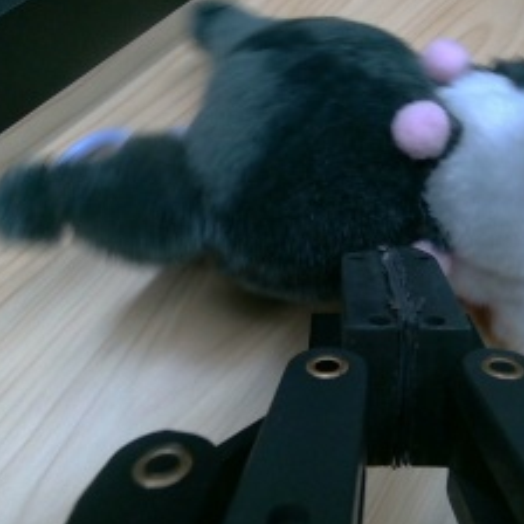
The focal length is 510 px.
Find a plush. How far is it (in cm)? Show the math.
Position in the image: (361, 146)
Endpoints: (303, 300), (363, 23)
Apparent size = √((363 − 303)² + (300 − 23)²) = 283 px
True size ≈ 5.5 cm
Distance from the camera = focal length × true size / apparent size = 510 × 5.5 / 283 = 9.9 cm
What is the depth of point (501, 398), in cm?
6.2
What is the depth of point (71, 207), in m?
0.098
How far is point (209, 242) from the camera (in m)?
0.098
